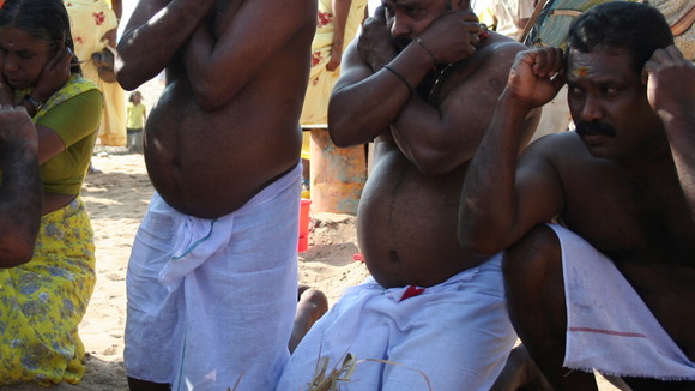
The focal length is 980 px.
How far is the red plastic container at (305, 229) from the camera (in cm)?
645.3
